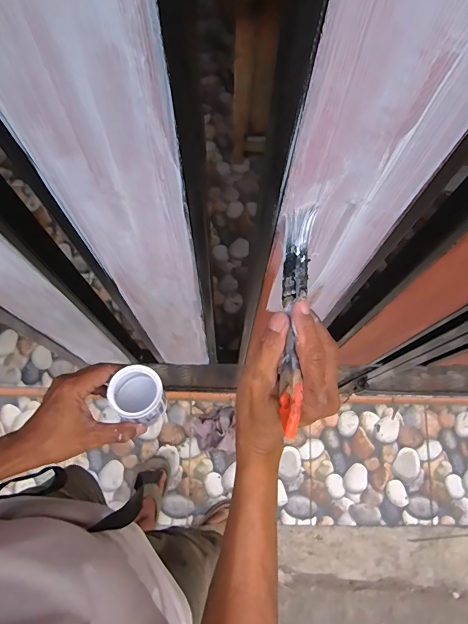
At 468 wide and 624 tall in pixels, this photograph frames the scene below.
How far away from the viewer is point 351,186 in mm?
265

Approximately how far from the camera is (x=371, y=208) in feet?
0.949

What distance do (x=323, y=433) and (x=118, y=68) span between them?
1.268 m

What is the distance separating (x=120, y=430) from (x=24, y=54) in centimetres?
32.7

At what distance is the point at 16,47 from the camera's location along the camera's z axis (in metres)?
0.176

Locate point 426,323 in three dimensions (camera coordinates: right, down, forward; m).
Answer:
(0.287, 0.018, 0.555)

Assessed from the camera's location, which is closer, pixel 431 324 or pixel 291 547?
pixel 431 324

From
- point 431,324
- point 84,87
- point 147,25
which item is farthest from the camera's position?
point 431,324

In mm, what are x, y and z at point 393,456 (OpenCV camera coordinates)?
(544, 494, 1272)

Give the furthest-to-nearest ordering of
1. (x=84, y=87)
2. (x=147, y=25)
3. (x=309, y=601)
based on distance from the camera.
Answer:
(x=309, y=601)
(x=84, y=87)
(x=147, y=25)

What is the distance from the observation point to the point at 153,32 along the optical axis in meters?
0.168

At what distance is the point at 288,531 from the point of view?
48.14 inches

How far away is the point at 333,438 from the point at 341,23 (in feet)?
4.165

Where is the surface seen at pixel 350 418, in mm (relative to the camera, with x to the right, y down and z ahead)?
(401, 368, 1284)

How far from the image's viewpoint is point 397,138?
22.4 cm

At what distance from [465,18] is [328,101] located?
0.065 m

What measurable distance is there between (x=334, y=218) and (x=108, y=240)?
0.650ft

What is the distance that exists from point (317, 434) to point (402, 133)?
1.192m

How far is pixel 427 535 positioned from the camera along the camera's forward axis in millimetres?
1221

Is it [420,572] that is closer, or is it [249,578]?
[249,578]

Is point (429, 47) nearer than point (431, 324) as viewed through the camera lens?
Yes

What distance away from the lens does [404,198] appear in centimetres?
27.5

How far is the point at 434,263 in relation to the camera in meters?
0.372
